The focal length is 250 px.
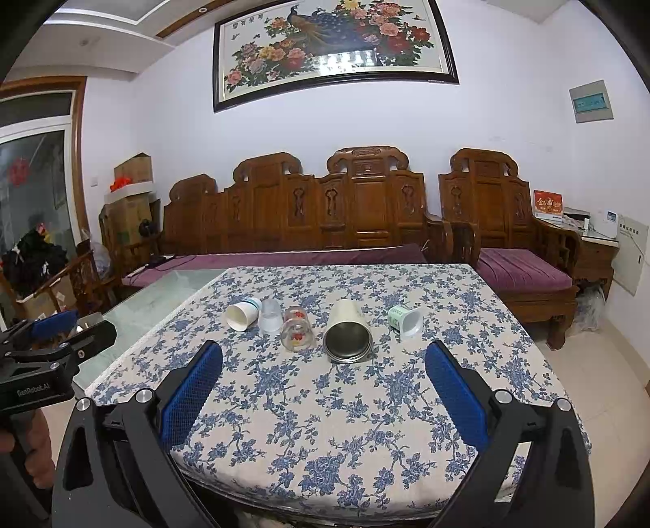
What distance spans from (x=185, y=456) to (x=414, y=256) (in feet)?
4.25

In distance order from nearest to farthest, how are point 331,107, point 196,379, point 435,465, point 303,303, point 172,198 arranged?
point 196,379, point 435,465, point 303,303, point 331,107, point 172,198

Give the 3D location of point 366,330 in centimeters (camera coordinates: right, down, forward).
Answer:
(7.6, 10.0, 43.2)

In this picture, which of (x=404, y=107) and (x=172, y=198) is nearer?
(x=404, y=107)

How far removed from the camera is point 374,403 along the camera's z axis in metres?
0.35

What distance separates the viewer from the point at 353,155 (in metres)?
1.46

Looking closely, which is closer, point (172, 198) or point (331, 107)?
point (331, 107)

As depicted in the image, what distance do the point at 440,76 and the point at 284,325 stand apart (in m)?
1.78

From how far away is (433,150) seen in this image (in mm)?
1360

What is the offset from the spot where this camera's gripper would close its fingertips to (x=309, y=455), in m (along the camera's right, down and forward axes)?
(-0.020, 0.207, 0.143)

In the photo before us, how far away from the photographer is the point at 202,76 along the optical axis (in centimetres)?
143.1

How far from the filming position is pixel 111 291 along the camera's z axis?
1608mm

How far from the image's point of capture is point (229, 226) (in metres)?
1.74

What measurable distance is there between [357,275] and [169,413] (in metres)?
0.80

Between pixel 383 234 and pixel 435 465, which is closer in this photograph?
pixel 435 465

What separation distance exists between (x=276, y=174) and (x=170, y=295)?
1.12 m

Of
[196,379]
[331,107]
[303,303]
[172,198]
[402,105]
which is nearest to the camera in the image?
[196,379]

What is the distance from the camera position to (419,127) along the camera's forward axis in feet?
4.36

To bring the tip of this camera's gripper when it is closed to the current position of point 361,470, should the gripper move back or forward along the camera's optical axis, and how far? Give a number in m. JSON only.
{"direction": "forward", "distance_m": 0.113}

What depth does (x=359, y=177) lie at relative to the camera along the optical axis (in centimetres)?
149.2

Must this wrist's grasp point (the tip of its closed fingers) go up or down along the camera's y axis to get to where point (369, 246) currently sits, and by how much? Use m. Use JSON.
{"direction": "up", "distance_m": 0.207}

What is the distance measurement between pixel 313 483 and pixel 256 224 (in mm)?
1645

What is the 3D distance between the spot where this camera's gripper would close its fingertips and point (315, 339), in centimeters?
41.8

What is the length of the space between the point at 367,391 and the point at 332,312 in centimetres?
18.4

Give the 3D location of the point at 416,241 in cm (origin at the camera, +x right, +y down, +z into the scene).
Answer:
(57.5, -20.2, 146.6)

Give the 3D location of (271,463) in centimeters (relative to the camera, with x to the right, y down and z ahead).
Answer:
(-7.0, 25.4, 25.9)

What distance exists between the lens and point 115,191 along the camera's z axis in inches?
59.24
